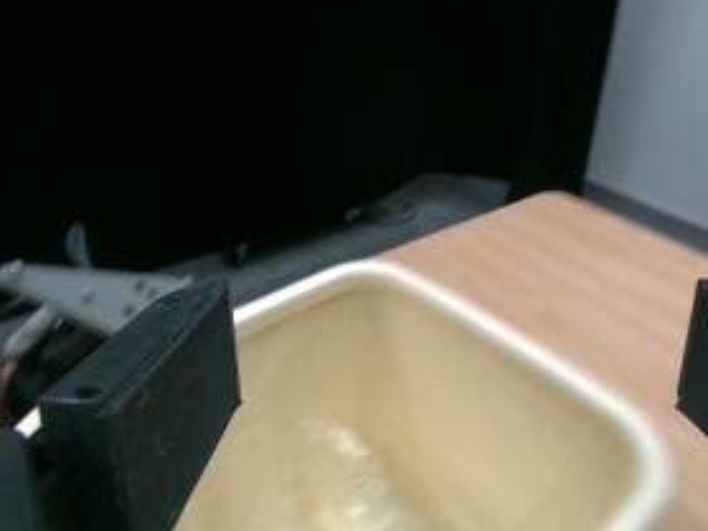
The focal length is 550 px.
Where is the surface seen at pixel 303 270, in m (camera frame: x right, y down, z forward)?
(-0.128, 0.013, 1.463)

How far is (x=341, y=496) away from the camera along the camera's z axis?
27.4 cm

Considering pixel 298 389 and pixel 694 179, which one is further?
pixel 694 179

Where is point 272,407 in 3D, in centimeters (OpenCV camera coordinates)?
(-3.5, 6.3, 24.8)

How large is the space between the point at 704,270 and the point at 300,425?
414 mm

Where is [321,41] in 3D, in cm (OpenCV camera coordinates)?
(-7.1, -50.7, 127.0)

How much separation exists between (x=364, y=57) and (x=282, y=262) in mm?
564

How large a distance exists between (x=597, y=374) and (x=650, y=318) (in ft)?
0.29

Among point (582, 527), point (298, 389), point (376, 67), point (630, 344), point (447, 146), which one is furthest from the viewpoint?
point (447, 146)

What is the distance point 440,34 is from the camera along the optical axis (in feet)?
4.65

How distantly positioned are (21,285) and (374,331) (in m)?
0.16

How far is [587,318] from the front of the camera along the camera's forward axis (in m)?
0.44

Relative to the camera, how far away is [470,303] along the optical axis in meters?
0.47

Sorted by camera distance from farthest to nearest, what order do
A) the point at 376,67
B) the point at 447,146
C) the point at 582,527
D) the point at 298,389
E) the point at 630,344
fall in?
the point at 447,146 > the point at 376,67 > the point at 630,344 > the point at 298,389 > the point at 582,527

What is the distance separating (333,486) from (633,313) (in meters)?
0.30

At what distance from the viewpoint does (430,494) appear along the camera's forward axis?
26.7cm

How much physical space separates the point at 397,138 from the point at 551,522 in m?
1.37

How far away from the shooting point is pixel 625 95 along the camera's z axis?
155.0cm

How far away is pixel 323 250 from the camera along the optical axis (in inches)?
60.44

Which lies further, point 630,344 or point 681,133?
point 681,133

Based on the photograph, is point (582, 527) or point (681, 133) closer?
point (582, 527)

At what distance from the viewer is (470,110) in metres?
1.58

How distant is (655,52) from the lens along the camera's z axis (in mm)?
1437
